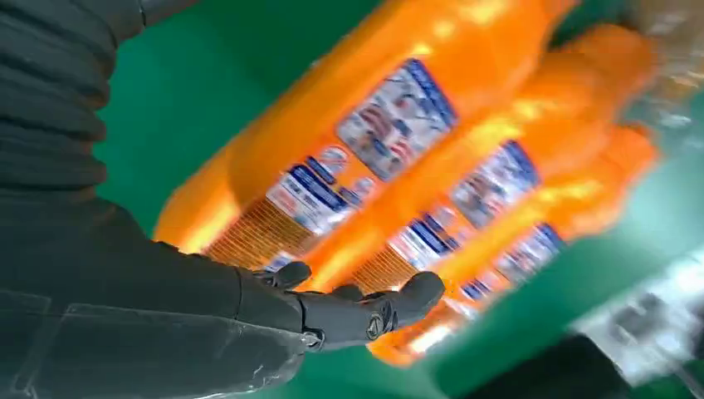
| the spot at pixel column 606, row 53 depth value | 23.8 cm. |
